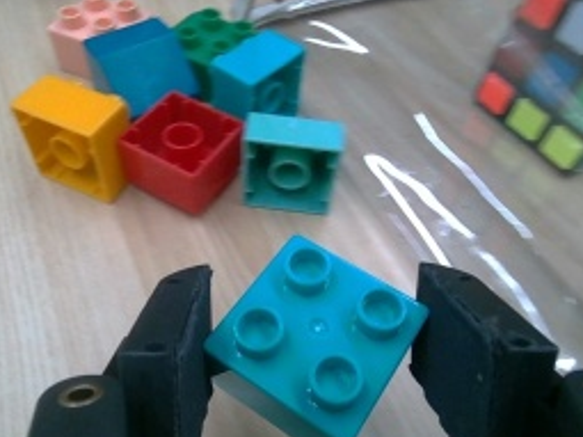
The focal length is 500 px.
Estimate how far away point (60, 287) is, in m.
0.16
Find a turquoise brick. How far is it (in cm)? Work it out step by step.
Pixel: (312, 337)
Opposite edges: (264, 414), (355, 269)
Size in the image = √((355 - 264)² + (414 - 269)²) = 171 px
True size ≈ 3.1 cm
Depth = focal length · true size / size in the image = 500 · 3.1 / 171 = 9.1 cm
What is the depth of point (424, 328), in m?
0.09
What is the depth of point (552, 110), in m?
0.19
